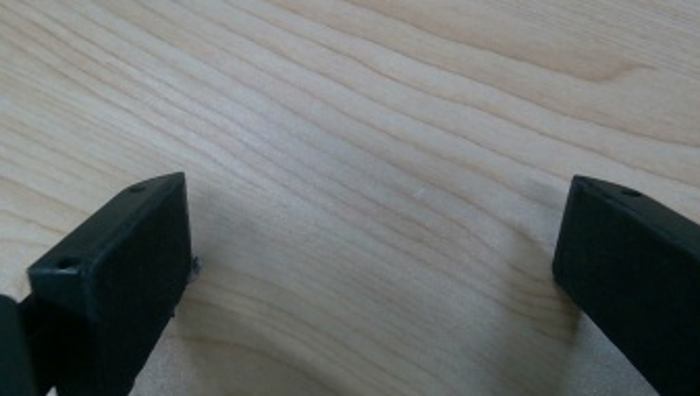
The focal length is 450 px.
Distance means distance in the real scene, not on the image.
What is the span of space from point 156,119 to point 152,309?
6.2cm

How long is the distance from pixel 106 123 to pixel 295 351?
0.08 metres

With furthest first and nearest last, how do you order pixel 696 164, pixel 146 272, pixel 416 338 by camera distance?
1. pixel 696 164
2. pixel 416 338
3. pixel 146 272

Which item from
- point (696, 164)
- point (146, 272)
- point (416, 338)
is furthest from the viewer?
point (696, 164)

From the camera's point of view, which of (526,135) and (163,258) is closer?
(163,258)

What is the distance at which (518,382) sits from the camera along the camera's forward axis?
0.306 ft

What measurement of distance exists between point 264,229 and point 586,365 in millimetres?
74

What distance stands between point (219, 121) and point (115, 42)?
45 millimetres

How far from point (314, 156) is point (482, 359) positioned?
6.0 cm

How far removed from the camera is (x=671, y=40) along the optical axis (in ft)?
0.44

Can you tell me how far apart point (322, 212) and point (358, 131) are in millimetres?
25

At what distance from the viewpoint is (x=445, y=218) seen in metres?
0.11

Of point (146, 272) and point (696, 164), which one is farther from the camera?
point (696, 164)

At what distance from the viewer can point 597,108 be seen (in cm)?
12.3

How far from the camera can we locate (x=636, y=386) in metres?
0.09

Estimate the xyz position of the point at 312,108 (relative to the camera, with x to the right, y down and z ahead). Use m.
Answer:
(-0.010, -0.024, 0.120)

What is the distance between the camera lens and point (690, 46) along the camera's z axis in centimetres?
13.4

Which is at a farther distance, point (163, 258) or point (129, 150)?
point (129, 150)

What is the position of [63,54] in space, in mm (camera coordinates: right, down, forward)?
(-84, -42, 126)

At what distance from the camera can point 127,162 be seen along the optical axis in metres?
0.11

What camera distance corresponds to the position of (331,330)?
96 mm

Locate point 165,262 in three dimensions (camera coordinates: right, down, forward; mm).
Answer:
(-32, 11, 78)

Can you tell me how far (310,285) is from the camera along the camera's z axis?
0.10 meters
